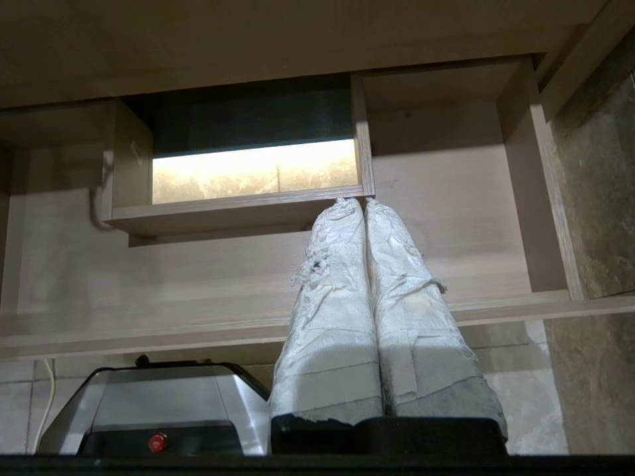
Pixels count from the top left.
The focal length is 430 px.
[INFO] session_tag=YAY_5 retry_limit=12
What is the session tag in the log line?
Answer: YAY_5
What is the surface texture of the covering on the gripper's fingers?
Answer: Wrinkled and creased
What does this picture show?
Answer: Two gripper fingers wrapped in wrinkled white material reach toward a light wooden shelf unit, with a grey and black device with a red button at the lower left.
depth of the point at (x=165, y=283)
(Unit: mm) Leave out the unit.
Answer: 710
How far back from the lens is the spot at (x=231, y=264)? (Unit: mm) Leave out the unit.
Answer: 708
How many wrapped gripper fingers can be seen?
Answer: Two
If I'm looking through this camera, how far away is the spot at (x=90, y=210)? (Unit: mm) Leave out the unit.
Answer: 747
